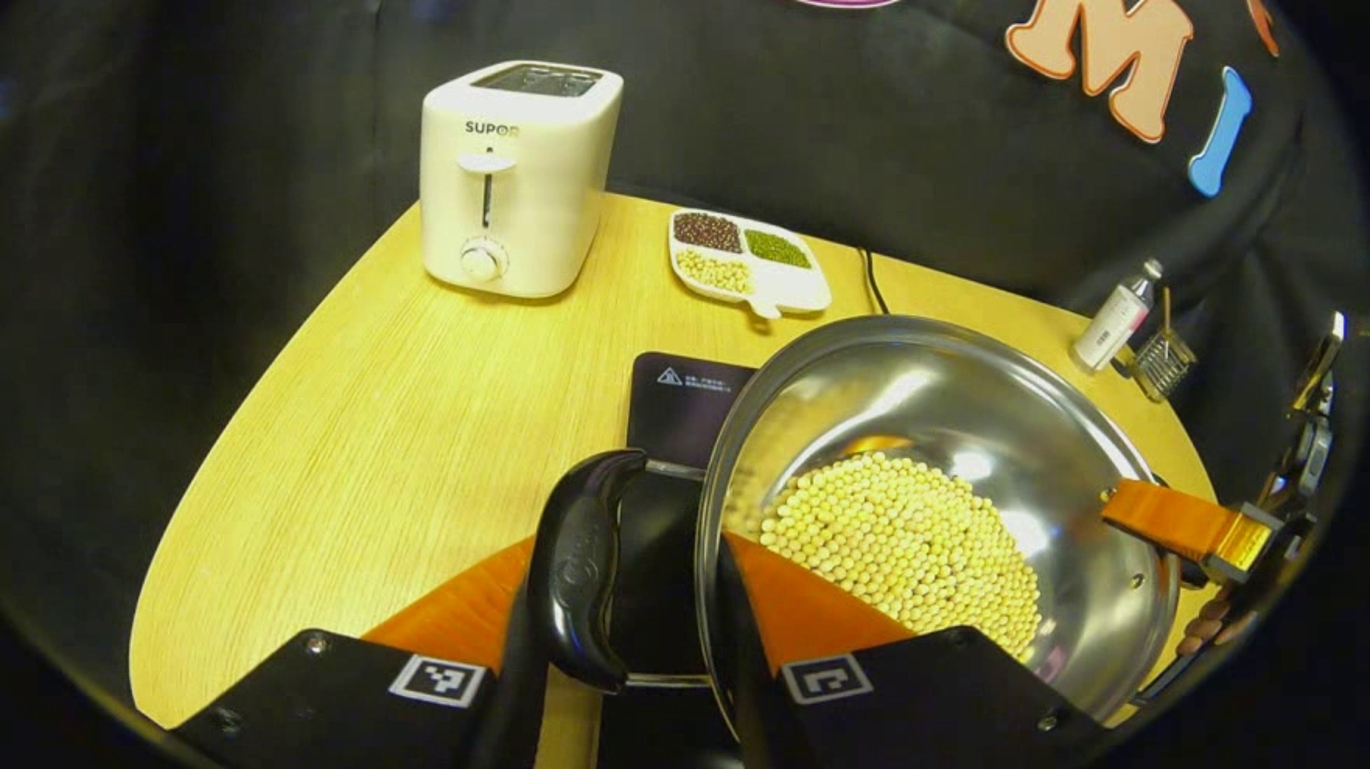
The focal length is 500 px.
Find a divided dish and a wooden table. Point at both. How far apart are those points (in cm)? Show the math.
Divided dish: at (751, 263), depth ~ 45.7 cm
Wooden table: at (386, 452), depth ~ 22.3 cm
Offset in the image plane ~ 27.4 cm
Depth offset = 45.7 - 22.3 = 23.4 cm
Straight-line distance = sqrt(offset in the image plane**2 + depth offset**2) = sqrt(27.4**2 + 23.4**2) = 36.0 cm
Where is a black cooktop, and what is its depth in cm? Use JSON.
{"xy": [686, 406], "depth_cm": 24.3}
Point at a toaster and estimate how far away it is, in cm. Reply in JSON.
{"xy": [520, 177], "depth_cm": 28.9}
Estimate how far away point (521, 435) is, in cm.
25.5
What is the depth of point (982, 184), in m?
0.482
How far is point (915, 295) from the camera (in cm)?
50.2
